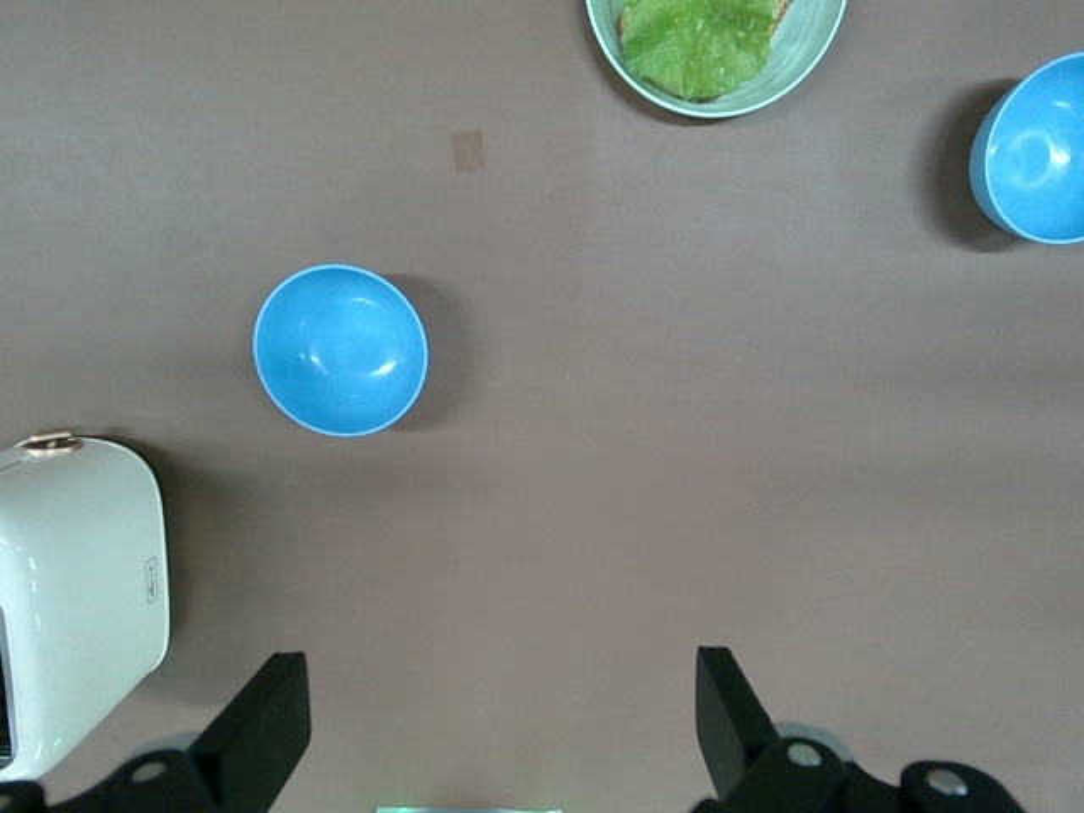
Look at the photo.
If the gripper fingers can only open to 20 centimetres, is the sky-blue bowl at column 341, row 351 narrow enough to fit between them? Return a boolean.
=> True
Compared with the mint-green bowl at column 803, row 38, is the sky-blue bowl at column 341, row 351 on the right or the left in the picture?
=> left
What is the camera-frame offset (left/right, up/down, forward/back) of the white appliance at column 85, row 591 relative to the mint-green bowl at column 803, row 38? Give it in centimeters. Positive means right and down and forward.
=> (-54.4, 42.5, -2.0)
